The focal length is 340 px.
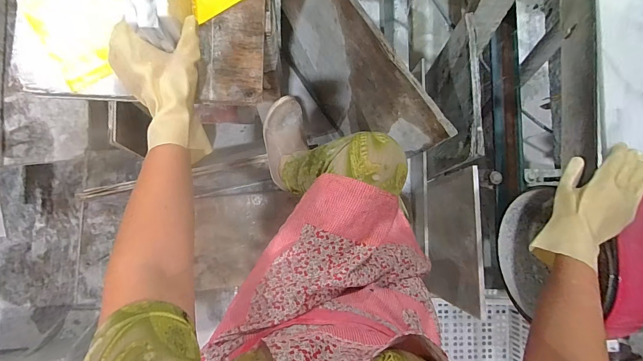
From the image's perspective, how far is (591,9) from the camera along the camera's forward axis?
0.51 m

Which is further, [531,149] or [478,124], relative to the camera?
[531,149]

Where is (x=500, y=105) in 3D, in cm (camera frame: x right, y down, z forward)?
(42.5, -17.8, 80.0)

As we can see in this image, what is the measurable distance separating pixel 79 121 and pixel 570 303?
1151 mm

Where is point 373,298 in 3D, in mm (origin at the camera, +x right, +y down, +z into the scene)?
(73, 168, 473)

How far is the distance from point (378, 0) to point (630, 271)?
1.18 m

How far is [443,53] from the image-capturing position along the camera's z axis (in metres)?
0.82

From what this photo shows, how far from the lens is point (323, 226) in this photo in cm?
43.0

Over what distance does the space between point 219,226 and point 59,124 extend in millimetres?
540

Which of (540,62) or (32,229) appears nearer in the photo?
(540,62)

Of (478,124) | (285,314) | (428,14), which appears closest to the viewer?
(285,314)

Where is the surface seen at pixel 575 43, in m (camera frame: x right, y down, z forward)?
(0.410, -0.221, 0.545)

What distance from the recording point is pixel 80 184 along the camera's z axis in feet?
3.79

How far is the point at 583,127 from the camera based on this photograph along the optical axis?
519mm

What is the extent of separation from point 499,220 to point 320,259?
0.54 m

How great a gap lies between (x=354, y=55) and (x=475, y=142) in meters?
0.33

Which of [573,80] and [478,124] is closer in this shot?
[573,80]

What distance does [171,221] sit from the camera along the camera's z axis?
0.32 m

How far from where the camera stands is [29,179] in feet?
3.70

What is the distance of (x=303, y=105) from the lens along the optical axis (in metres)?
1.27

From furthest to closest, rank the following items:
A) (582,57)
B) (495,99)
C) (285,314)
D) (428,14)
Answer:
(428,14) > (495,99) > (582,57) > (285,314)

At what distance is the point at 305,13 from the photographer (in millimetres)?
853

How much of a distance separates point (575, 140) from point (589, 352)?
323 mm
